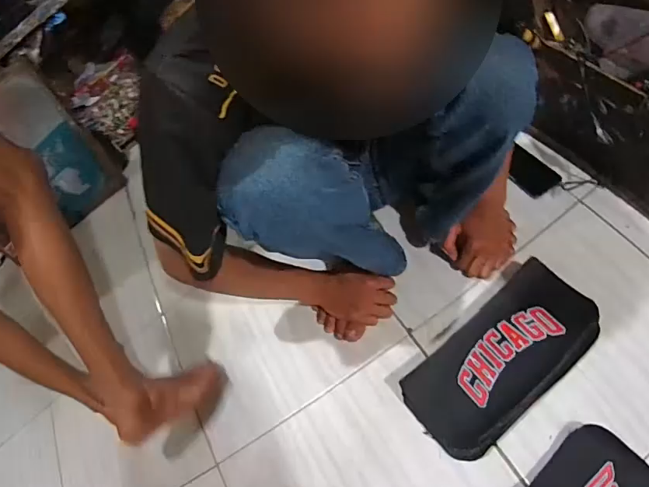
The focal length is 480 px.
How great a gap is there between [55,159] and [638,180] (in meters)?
1.543

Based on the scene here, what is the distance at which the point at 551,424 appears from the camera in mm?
585

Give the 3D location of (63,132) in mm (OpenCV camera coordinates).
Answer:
(-794, -356, 1292)

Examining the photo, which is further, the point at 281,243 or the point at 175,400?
the point at 175,400

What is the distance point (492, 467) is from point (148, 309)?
79.6cm

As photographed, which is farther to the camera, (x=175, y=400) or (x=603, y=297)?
(x=175, y=400)

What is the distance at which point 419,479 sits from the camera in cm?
61.3

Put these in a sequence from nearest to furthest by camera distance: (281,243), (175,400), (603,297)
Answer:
1. (281,243)
2. (603,297)
3. (175,400)

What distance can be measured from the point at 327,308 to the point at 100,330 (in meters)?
0.374

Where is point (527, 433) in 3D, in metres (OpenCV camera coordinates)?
(0.287, 0.259, 0.590)

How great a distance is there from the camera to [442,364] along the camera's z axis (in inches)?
25.90

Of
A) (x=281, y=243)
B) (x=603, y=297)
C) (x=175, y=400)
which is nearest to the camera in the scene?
(x=281, y=243)

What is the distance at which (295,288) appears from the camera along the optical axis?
756 millimetres

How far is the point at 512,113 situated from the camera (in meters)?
0.484

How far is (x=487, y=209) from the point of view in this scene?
0.733 meters

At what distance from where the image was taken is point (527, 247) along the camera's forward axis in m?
0.763

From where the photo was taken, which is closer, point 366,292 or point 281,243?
point 281,243

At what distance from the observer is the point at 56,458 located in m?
0.909

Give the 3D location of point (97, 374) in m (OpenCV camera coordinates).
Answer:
(-0.350, 0.197, 0.660)

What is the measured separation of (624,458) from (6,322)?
931 mm

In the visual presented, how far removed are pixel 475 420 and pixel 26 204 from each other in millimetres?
707

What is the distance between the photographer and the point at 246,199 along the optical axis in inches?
18.19

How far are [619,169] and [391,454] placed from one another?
1.996ft
